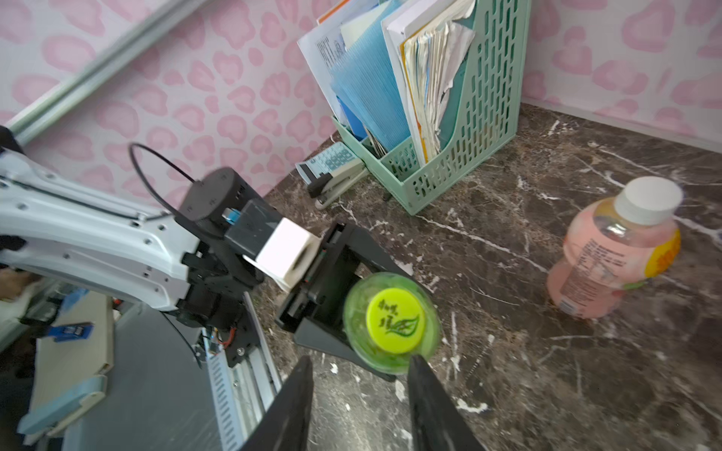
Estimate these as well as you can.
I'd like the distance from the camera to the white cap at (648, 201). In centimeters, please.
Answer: 18.1
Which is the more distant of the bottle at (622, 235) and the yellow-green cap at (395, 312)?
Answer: bottle
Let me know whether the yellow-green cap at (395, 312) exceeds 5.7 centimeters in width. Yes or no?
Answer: no
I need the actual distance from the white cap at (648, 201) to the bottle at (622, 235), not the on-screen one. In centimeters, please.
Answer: 3.3
